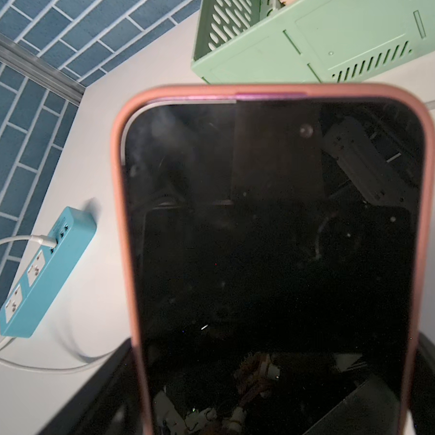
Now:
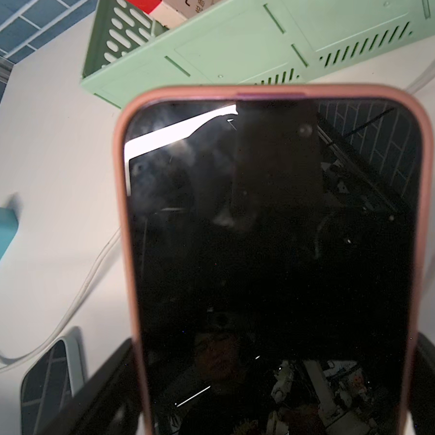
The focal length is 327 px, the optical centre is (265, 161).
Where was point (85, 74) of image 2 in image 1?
[196, 57]
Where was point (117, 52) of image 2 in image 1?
[217, 43]
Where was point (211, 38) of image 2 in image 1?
[336, 6]
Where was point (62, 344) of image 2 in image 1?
hidden
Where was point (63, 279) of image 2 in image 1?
hidden
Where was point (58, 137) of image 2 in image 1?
hidden
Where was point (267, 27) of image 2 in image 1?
out of view
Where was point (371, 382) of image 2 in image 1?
moved
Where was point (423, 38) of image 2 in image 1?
out of view
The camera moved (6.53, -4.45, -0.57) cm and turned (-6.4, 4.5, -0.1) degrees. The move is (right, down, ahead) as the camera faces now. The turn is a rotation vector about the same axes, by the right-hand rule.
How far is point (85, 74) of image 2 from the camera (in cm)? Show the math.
Same point in image 1: (196, 57)
Lens distortion: small, but non-square pixels can throw off triangulation
Estimated depth ~ 25.8 cm
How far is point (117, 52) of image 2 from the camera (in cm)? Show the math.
Same point in image 1: (217, 43)
Lens distortion: small, but non-square pixels can throw off triangulation
Estimated depth ~ 29.1 cm
